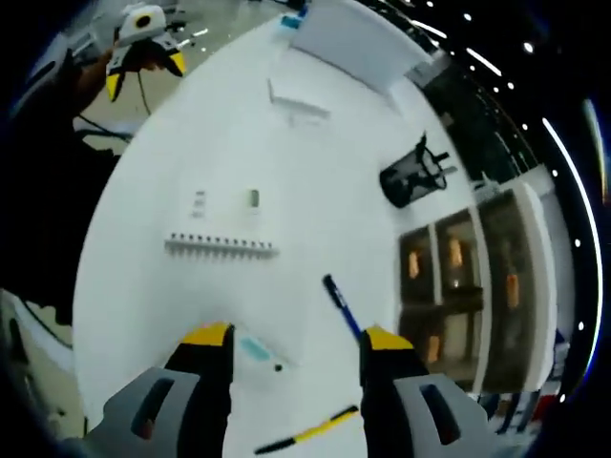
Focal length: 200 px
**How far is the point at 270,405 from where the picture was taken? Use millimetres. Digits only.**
150

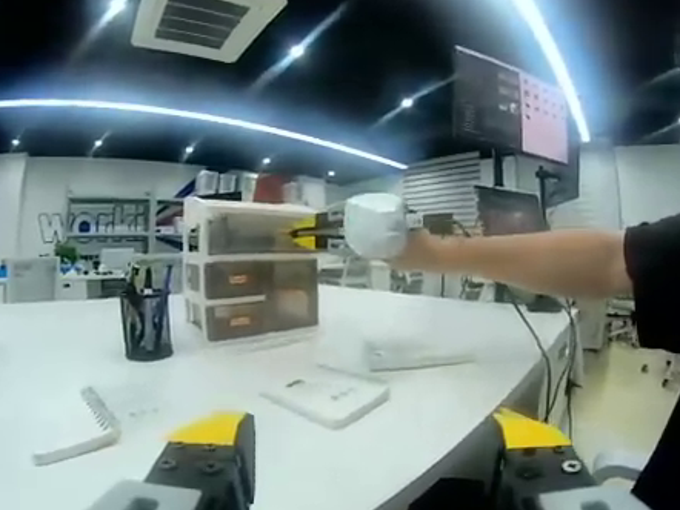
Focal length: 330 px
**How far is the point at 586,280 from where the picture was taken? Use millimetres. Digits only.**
313

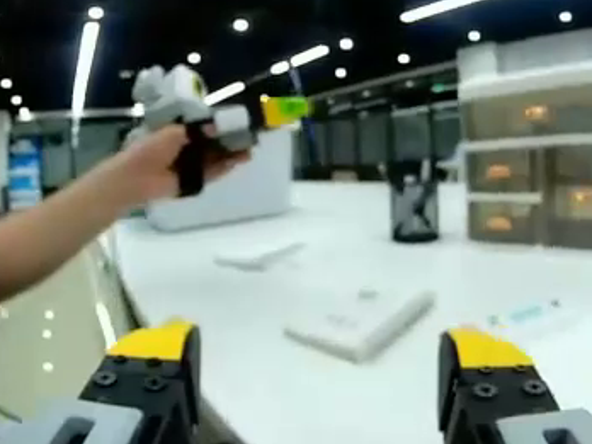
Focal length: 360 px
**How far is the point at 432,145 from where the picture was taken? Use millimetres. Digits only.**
5213

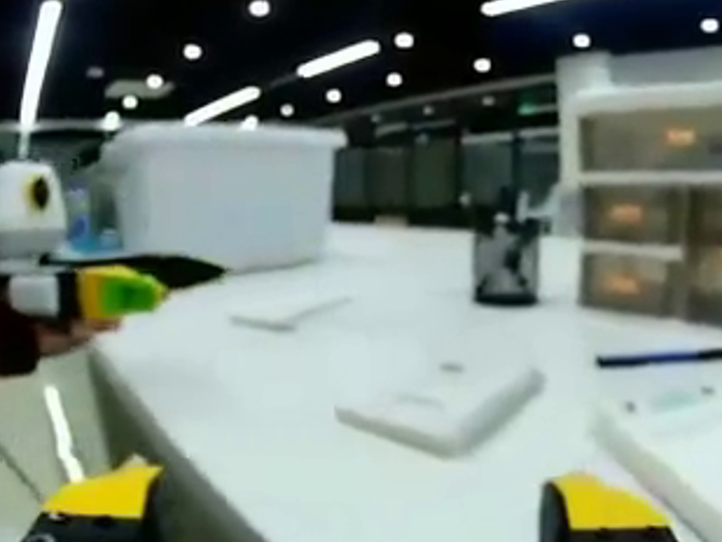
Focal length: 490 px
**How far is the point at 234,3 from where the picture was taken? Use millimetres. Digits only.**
3964

